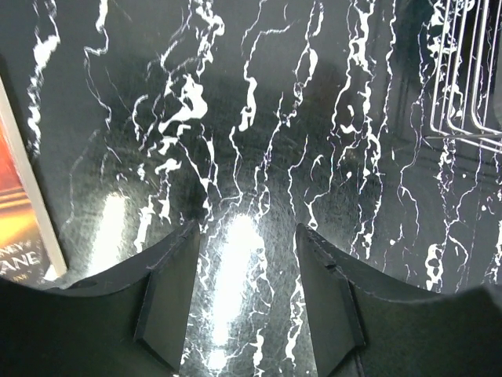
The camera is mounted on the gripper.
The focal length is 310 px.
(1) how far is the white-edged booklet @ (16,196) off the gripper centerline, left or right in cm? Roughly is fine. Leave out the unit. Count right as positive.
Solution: -17
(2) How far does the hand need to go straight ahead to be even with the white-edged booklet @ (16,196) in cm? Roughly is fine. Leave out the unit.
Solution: 6
